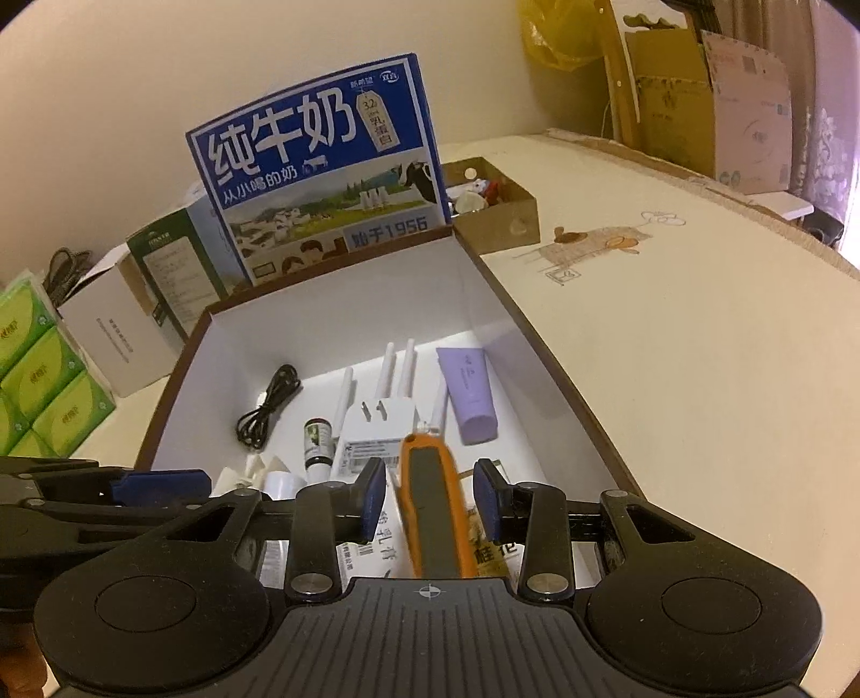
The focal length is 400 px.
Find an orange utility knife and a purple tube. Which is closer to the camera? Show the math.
Orange utility knife: at (431, 495), depth ≈ 21.4 cm
Purple tube: at (464, 366), depth ≈ 34.0 cm
Depths: 21.4 < 34.0
Answer: orange utility knife
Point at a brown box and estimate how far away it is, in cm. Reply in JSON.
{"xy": [509, 224], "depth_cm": 50.8}
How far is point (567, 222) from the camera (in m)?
0.564
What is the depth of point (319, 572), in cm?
6.1
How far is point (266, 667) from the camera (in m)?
0.038
